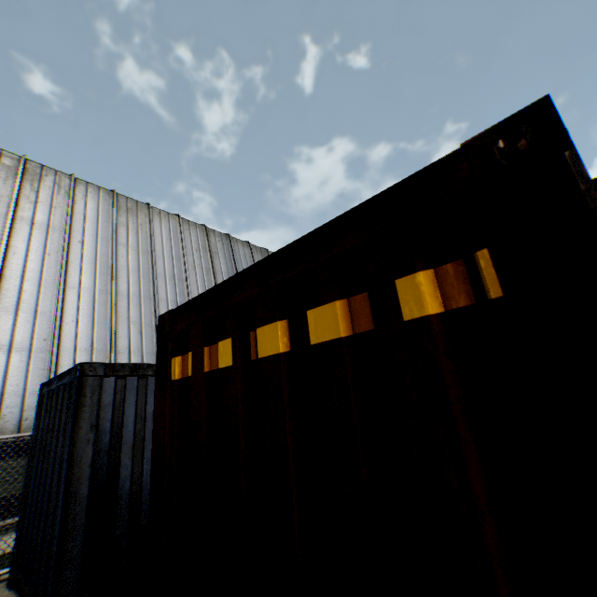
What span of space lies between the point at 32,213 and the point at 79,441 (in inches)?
386

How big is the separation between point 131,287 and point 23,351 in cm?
376

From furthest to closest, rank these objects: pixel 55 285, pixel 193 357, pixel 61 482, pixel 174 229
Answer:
pixel 174 229, pixel 55 285, pixel 61 482, pixel 193 357

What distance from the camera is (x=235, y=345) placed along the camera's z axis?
1722mm

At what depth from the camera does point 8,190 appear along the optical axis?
31.9 ft

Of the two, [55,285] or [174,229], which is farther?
[174,229]

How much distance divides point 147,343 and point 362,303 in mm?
10817

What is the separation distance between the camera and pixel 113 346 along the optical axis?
9445 mm

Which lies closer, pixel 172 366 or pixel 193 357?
pixel 193 357

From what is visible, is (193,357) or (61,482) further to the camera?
(61,482)

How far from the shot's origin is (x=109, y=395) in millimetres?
4152

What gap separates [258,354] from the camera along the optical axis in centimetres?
157

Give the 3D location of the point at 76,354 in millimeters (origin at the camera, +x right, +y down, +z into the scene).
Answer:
(-6498, 1648, 8719)

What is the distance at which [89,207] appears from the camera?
37.7ft

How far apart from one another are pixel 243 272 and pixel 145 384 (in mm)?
3719

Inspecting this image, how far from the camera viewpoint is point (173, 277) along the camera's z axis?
12.6 metres

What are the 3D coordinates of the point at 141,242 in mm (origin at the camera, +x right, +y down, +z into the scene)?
(-6520, -2302, 12383)

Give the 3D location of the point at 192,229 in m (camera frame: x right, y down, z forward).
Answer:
(-5.34, -3.50, 15.05)

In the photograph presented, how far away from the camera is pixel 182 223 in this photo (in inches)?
580

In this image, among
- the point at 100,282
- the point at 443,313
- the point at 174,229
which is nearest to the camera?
the point at 443,313

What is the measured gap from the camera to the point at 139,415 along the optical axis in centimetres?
437

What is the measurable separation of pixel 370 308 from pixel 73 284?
1135cm

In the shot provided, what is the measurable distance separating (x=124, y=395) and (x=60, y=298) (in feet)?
22.6
